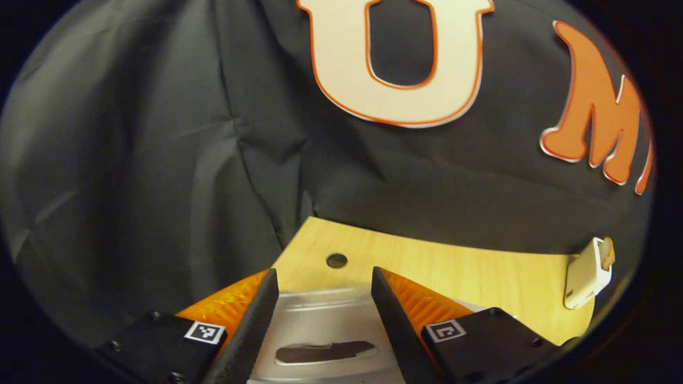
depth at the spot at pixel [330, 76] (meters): 0.355
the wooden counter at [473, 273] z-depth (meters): 0.477
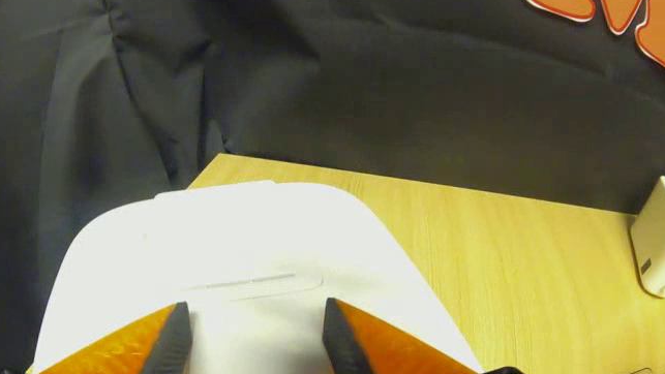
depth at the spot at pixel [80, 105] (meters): 0.427
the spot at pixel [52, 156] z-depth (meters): 0.411
